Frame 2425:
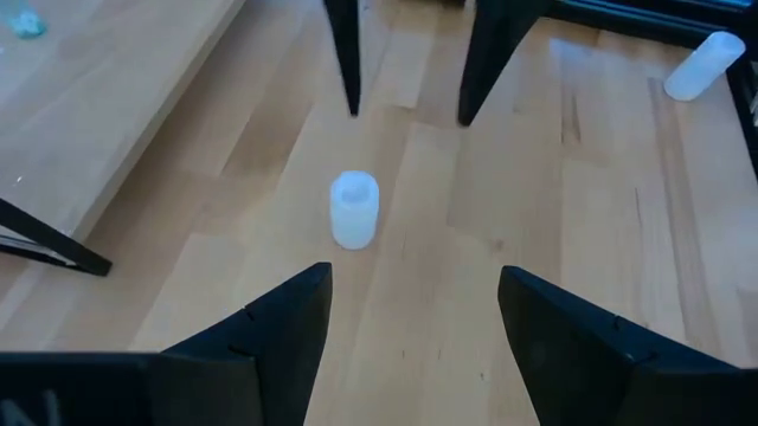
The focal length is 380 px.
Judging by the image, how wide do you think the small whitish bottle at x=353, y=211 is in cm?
3.2
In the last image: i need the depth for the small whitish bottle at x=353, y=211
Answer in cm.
24.5
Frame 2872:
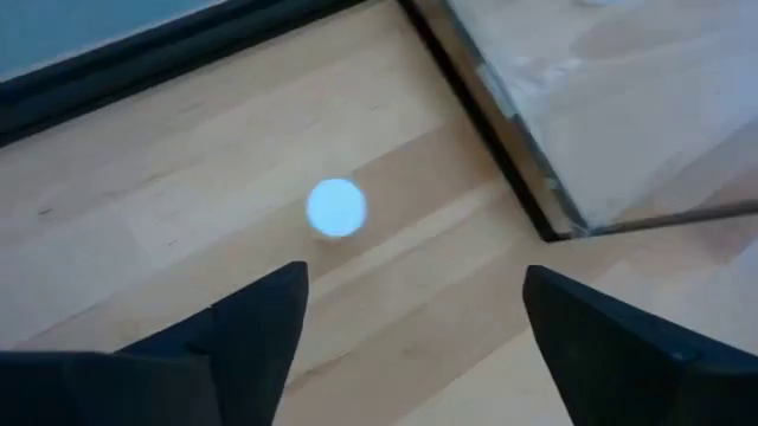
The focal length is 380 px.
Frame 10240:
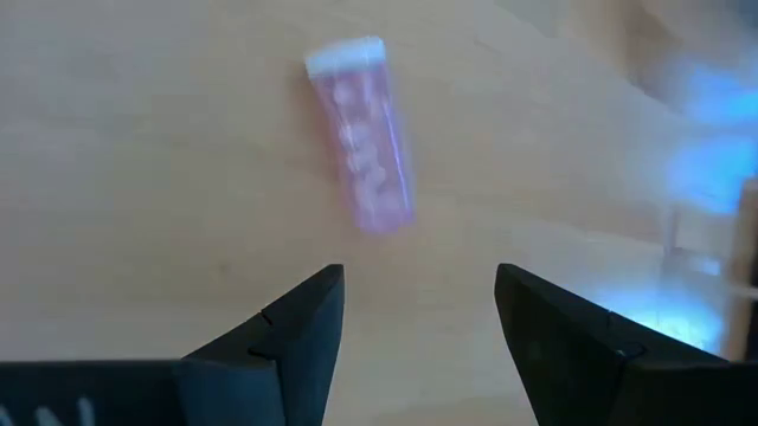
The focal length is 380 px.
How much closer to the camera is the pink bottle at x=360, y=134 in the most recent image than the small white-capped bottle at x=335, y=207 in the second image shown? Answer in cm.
2.5
